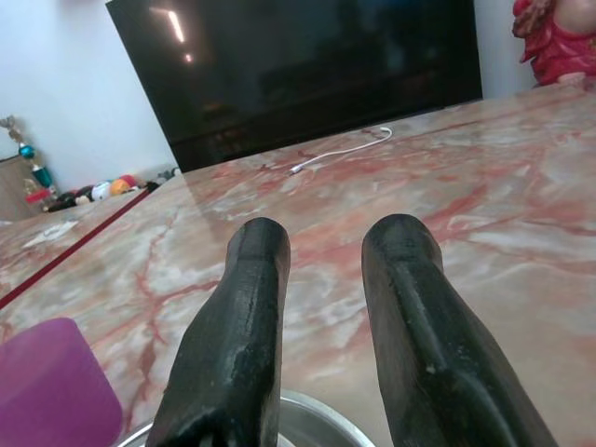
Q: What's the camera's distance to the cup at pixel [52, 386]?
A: 22.4 cm
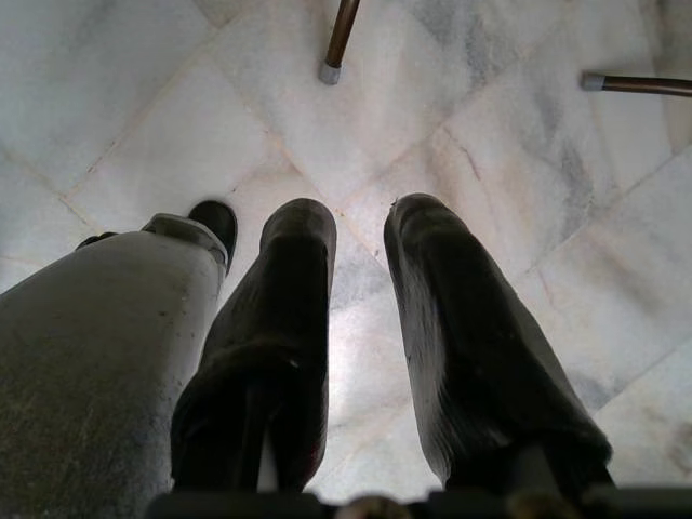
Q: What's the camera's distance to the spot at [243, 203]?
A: 61.4 cm
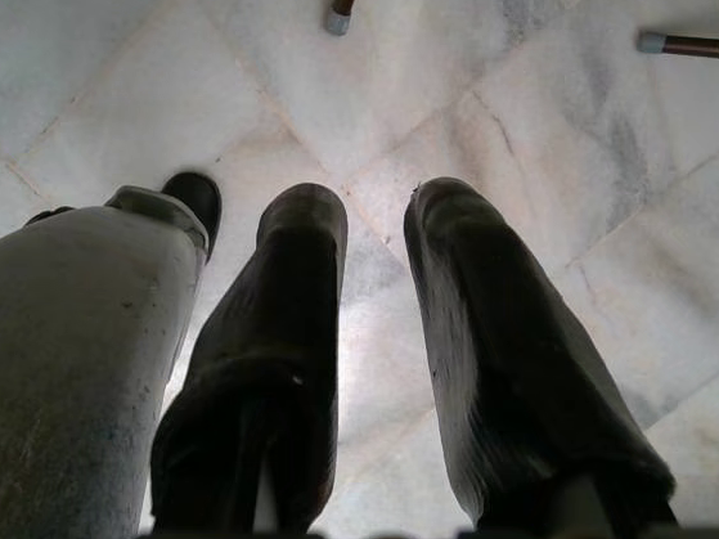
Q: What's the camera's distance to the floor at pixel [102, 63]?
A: 56.0 cm
